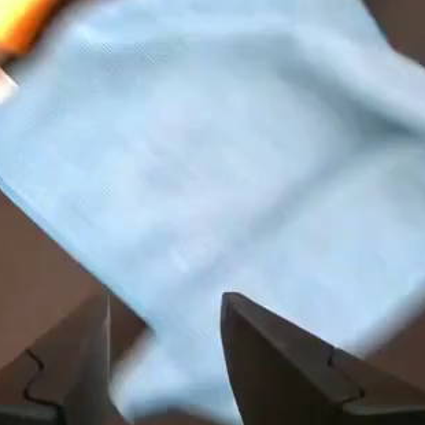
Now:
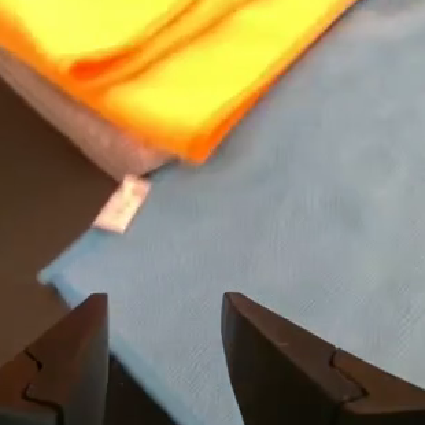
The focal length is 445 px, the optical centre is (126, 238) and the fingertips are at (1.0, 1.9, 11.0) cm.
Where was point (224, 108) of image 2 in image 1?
[24, 13]
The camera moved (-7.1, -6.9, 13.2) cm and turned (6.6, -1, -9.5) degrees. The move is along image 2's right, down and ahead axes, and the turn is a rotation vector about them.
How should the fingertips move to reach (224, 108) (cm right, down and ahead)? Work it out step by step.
Match in image 1: (24, 13)
Lens distortion: small
Without the rotation = (24, 13) rotated by (-6.6, 1, 9.5) degrees = (69, 62)
Shift in x = 69 - 224 = -155 px
Pixels from centre = 69 - 126 = -57 px
Depth = (focal length · move right - pixels from centre · move ahead) / shift = (445 · (-7.1) - (-57) · 13.2) / (-155) = (-3159.5 - (-752.4)) / (-155) = -2407.1 / (-155) = 15.5 cm
Right of the camera = (x - centre x) · depth / focal length = (224 - 126) · 15.5 / 445 = 3.4 cm
Down from the camera = (y - centre y) · depth / focal length = (108 - 238) · 15.5 / 445 = -4.5 cm
Offset = (right, down, depth) - fingertips = (3.4, -4.5, 15.5) - (1.0, 1.9, 11.0) = (2.4, -6.4, 4.5) cm
Is that point where the fingertips would close? no
